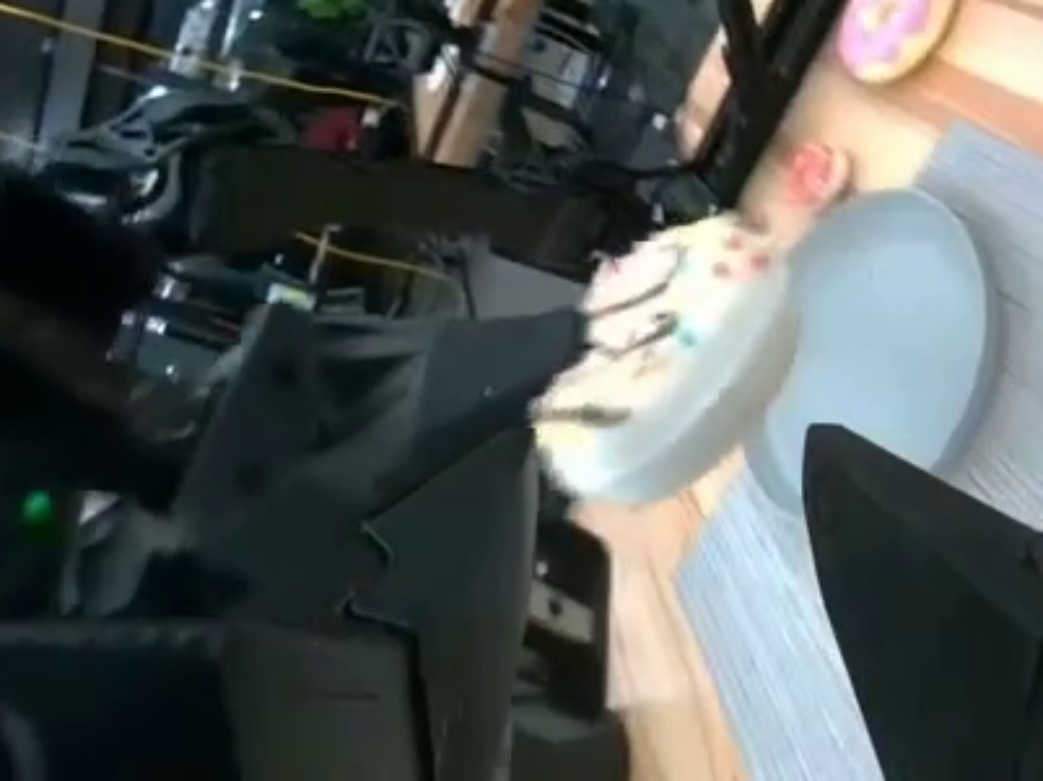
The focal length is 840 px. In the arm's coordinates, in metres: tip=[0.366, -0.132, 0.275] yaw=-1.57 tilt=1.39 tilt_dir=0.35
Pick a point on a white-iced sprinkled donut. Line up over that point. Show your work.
White-iced sprinkled donut: at (649, 408)
Where the gripper would land: (678, 469)
Error right in the image ≈ 0.003 m
Error up in the image ≈ 0.005 m
Image right, in the arm's axes = (cos(yaw), sin(yaw)) = (cos(-1.57), sin(-1.57)) = (0.001, -1.000)
Image up, in the arm's axes = (-sin(yaw), cos(yaw)) = (1.000, 0.001)
Move = error right × image right + error up × image up = 0.003 × (0.001, -1.000) + 0.005 × (1.000, 0.001) = (0.005, -0.003) m
Target = tip + move = (0.366, -0.132) + (0.005, -0.003) = (0.371, -0.135) m
Length of the move = √(0.005² + (-0.003)²) = 0.006 m
Lined up before the move (within 0.02 m)? 0.006 < 0.02, so yes
